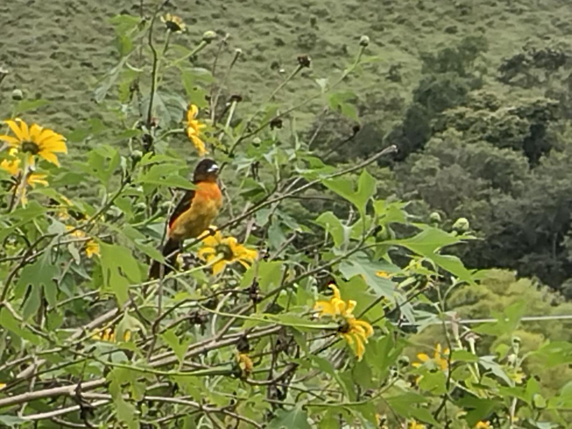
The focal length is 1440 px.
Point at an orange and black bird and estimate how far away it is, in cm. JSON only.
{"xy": [192, 214], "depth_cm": 211.3}
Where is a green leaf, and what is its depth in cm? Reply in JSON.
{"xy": [433, 246], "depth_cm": 165.3}
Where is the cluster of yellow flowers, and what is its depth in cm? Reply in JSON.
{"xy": [346, 321], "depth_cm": 166.4}
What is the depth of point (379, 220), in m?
1.69
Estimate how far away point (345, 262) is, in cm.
163.4
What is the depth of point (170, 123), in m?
2.08
